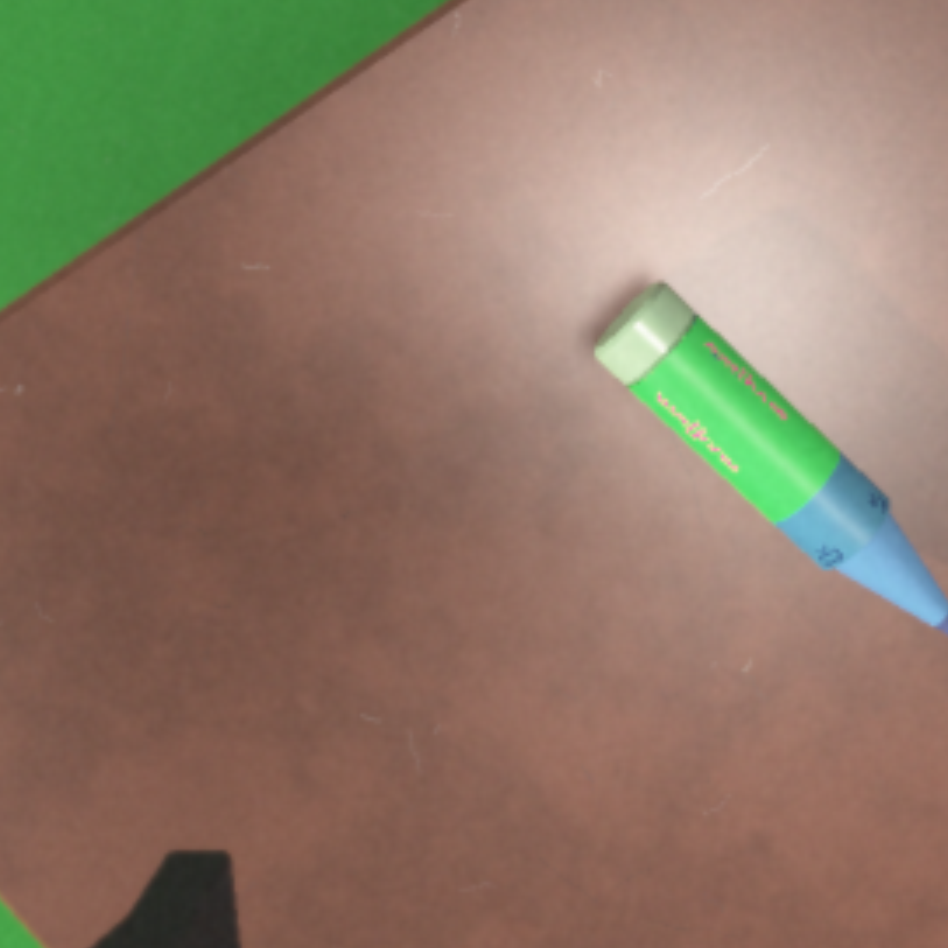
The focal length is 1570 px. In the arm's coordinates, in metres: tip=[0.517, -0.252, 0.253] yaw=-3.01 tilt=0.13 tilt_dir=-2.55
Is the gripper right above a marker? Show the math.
Marker: at (767, 449)
Spot straight below the gripper: (578, 524)
Error right in the image ≈ 0.032 m
Error up in the image ≈ 0.016 m
Image right, in the arm's axes = (cos(yaw), sin(yaw)) = (cos(-3.01), sin(-3.01)) = (-0.991, -0.131)
Image up, in the arm's axes = (-sin(yaw), cos(yaw)) = (0.131, -0.991)
Move = error right × image right + error up × image up = 0.032 × (-0.991, -0.131) + 0.016 × (0.131, -0.991) = (-0.030, -0.020) m
Goal = tip + move = (0.517, -0.252) + (-0.030, -0.020) = (0.487, -0.272) m
Length of the move = √((-0.030)² + (-0.020)²) = 0.036 m
Lined up (within 0.02 m)? 0.036 ≥ 0.02, so no
